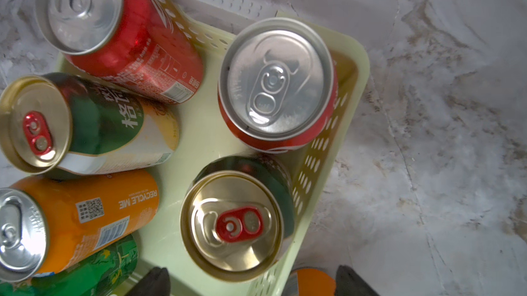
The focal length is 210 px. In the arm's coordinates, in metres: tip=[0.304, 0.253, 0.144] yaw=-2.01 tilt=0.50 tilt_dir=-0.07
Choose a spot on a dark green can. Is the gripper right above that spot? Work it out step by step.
Dark green can: pixel (235, 224)
Going straight down, the gripper lands at: (258, 262)
Offset right in the image ≈ -0.012 m
Offset up in the image ≈ 0.019 m
Image right, in the arm's axes = (cos(yaw), sin(yaw)) = (cos(-2.01), sin(-2.01)) = (-0.425, -0.905)
Image up, in the arm's axes = (-sin(yaw), cos(yaw)) = (0.905, -0.425)
Move = offset right × image right + offset up × image up = -0.012 × (-0.425, -0.905) + 0.019 × (0.905, -0.425) = (0.022, 0.003) m
New position = tip + move = (0.304, 0.253) + (0.022, 0.003) = (0.326, 0.256) m
Distance to move = √(0.022² + 0.003²) = 0.022 m
Lined up (within 0.02 m)? 0.022 ≥ 0.02, so no
